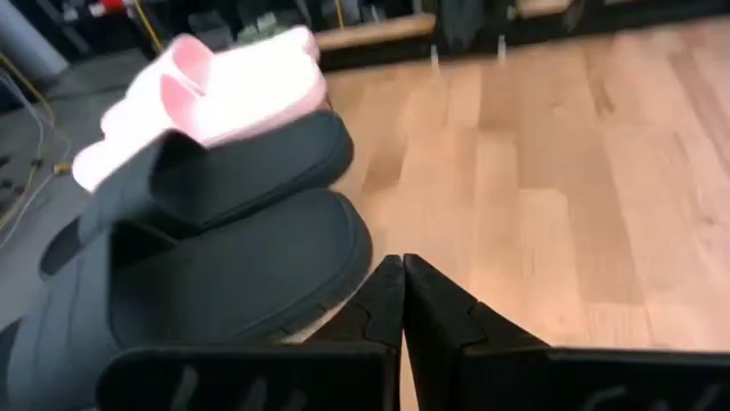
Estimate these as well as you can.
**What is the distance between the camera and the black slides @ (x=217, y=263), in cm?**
21 cm

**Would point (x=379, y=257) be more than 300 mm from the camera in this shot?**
yes

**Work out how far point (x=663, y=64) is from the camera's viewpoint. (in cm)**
48 cm

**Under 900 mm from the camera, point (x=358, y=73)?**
yes

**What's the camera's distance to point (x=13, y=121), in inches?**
131 in

